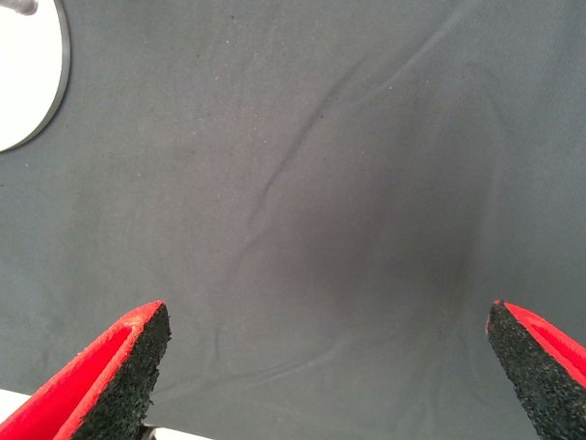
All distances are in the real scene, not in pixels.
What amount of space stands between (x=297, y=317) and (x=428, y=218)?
10.8cm

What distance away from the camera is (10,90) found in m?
0.200

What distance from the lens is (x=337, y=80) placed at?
0.201 m

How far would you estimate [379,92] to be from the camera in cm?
20.2

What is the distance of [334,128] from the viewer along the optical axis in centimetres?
20.9

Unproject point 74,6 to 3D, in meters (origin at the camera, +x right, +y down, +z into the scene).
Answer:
(-0.112, -0.109, 0.191)

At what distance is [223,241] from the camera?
234 millimetres

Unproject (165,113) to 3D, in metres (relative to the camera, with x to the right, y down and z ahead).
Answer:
(-0.071, -0.059, 0.208)

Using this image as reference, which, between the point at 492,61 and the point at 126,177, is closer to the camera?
the point at 492,61

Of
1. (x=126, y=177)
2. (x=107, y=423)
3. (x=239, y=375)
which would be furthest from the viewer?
(x=239, y=375)

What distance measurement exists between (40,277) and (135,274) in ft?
0.210

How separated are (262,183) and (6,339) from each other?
0.717 ft

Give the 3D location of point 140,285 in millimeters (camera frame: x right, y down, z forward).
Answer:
(-101, 43, 246)

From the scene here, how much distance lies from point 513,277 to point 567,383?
0.190 metres

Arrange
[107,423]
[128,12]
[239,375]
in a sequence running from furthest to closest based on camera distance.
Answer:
[239,375], [128,12], [107,423]

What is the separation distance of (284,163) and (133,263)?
0.118 metres

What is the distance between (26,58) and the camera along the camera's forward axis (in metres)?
0.194

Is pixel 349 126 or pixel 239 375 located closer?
pixel 349 126

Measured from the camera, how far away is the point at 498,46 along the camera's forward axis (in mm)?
193

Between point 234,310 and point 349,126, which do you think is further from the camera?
point 234,310

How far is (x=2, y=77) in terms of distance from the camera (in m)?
0.198

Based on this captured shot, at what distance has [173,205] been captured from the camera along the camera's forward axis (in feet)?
0.742

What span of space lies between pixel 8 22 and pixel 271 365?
0.253 m
